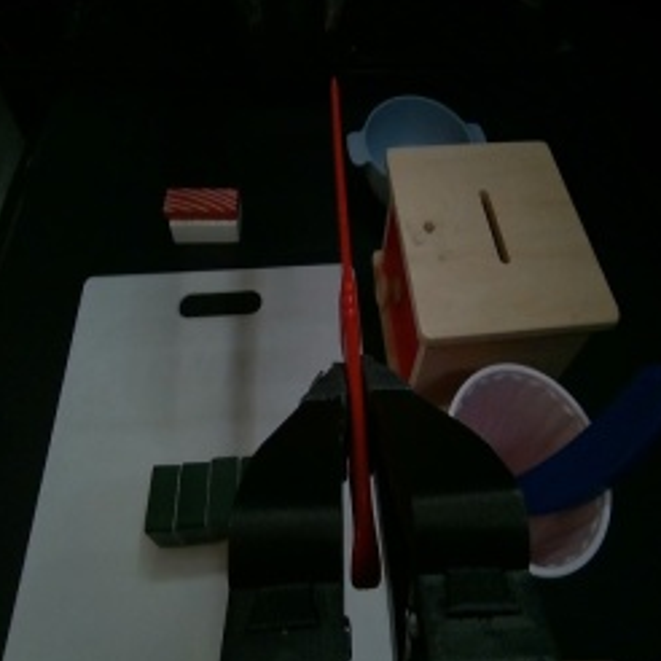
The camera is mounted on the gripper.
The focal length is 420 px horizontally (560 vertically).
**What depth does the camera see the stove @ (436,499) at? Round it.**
Stove not found

**Where in the image do you see the board, and how far from the camera (in cm)?**
(149,396), 35 centimeters

